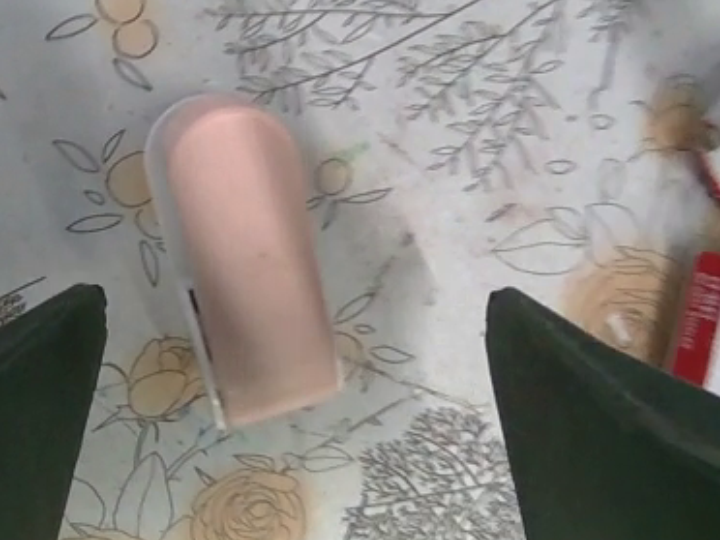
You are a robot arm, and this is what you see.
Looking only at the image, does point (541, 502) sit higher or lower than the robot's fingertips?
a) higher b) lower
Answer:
b
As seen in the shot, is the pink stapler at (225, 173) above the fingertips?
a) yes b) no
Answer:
a
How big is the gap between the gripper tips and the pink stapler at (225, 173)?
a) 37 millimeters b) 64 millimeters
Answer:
a
